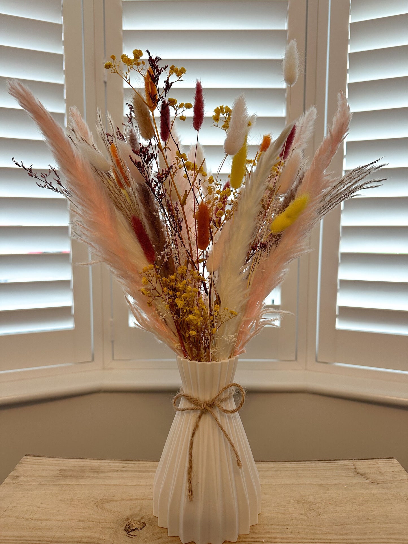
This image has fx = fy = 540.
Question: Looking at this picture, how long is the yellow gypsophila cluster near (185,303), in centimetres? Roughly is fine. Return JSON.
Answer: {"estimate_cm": 10}

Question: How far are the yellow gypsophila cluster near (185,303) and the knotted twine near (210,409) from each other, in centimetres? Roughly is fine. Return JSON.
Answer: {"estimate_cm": 12}

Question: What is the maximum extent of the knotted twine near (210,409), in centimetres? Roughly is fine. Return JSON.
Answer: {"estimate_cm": 13}

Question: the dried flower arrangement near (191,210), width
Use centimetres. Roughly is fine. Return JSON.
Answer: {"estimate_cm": 35}

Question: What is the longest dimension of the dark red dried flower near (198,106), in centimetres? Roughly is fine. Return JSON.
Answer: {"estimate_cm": 5}

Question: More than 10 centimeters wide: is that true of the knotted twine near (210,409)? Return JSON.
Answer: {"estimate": false}

